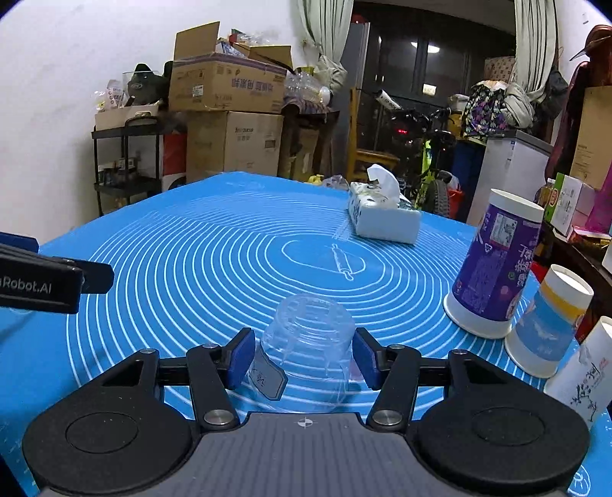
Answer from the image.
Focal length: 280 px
Question: the depth at the blue mat at pixel column 191, row 267? Don't use digits.
Answer: Twenty-seven centimetres.

Question: Can you measure the spot at column 311, row 158 to the spot at column 176, row 318? Don't use digits.
Answer: One hundred seventy-six centimetres.

Question: Which one is more distant from the lens: the spot at column 108, row 349 or the tissue box?
Answer: The tissue box.

Question: Can the camera see the blue-and-yellow cup right now?
Answer: Yes.

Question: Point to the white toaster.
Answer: White toaster not visible.

